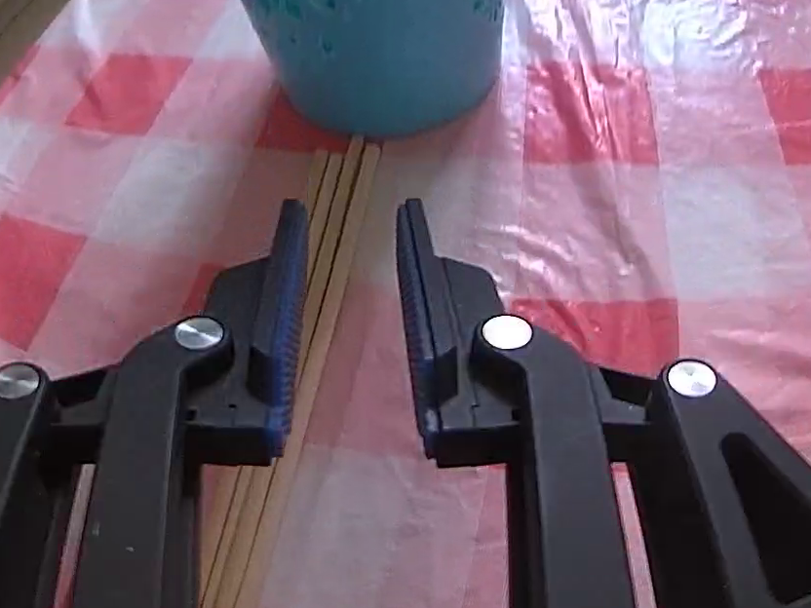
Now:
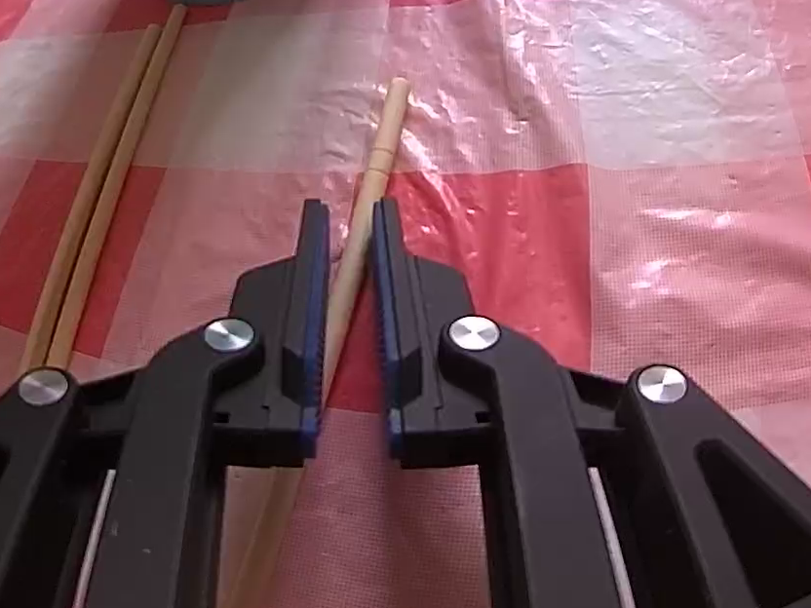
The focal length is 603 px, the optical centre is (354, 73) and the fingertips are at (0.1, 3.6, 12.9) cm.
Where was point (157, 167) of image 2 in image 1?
[337, 285]
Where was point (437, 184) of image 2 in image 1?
[572, 310]
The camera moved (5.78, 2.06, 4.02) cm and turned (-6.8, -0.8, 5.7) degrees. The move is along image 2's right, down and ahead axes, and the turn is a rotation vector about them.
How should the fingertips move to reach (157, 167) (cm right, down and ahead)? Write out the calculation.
Same point in image 1: (337, 285)
Lens distortion: small
With the camera's turn undone = (337, 285) rotated by (6.8, 0.8, -5.7) degrees = (363, 208)
Disparity in x = 363 - 157 = 206 px
Pixels from centre = 363 - 354 = 9 px
Depth = (focal length · move right - pixels from centre · move ahead) / disparity = (603 · 5.78 - 9 · 4.02) / 206 = (3485.34 - 36.18) / 206 = 3449.16 / 206 = 16.7 cm
Right of the camera ≈ -5.7 cm
Down from the camera ≈ 2.7 cm
Offset = (right, down, depth) - fingertips = (-5.7, 2.7, 16.7) - (0.1, 3.6, 12.9) = (-5.8, -0.9, 3.8) cm
Would the fingertips close on that exact spot? no
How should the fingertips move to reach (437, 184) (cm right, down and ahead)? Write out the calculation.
Same point in image 1: (572, 310)
Lens distortion: too large to triangulate
Depth by eye ≈ 13.6 cm
Right of the camera = (x - centre x) · depth / focal length = (437 - 354) · 13.6 / 603 = 1.9 cm
Down from the camera = (y - centre y) · depth / focal length = (184 - 73) · 13.6 / 603 = 2.5 cm
Offset = (right, down, depth) - fingertips = (1.9, 2.5, 13.6) - (0.1, 3.6, 12.9) = (1.8, -1.1, 0.7) cm
Would the fingertips close on that exact spot? maybe
